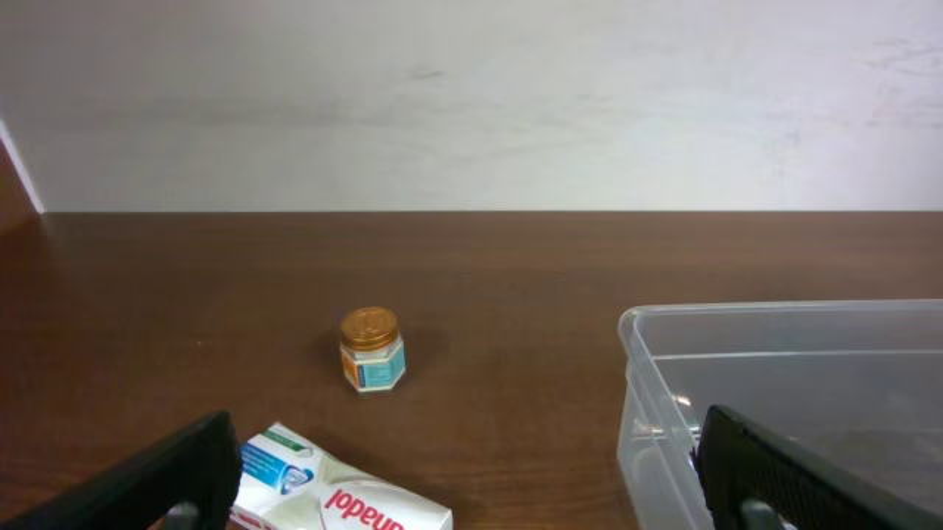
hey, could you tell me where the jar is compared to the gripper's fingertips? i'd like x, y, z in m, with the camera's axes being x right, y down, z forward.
(-0.067, 0.017, 0.229)
